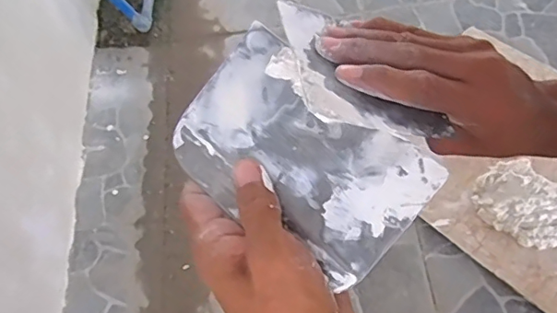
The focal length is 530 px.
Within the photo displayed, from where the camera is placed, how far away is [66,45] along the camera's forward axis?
911mm

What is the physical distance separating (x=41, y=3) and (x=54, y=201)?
0.324 m

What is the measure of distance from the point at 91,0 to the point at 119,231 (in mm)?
490

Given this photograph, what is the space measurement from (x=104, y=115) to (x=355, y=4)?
0.523 m

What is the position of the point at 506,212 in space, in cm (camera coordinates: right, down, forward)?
(32.7, 8.0, 75.4)

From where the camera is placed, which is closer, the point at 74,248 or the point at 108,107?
the point at 74,248

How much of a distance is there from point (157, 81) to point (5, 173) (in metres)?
0.372

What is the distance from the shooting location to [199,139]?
0.316m

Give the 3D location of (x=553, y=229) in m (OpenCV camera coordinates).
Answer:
(0.384, 0.102, 0.735)

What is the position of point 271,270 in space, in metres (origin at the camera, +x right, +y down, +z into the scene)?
(-0.003, 0.055, 0.256)

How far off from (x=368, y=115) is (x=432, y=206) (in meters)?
0.551

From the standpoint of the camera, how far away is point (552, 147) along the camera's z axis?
35.0 centimetres

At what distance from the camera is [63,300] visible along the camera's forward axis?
0.775m

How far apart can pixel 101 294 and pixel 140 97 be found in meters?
0.370

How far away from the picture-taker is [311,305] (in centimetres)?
25.3

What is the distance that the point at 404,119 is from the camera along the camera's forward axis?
28.6 cm

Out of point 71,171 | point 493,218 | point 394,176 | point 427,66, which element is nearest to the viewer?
point 394,176

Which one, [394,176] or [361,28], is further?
[361,28]

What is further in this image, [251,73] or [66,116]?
[66,116]

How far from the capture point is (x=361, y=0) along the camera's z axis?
1.036 metres

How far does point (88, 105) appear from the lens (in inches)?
37.95

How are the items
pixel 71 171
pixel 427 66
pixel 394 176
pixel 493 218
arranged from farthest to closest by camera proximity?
1. pixel 71 171
2. pixel 493 218
3. pixel 427 66
4. pixel 394 176

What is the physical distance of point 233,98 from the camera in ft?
1.026
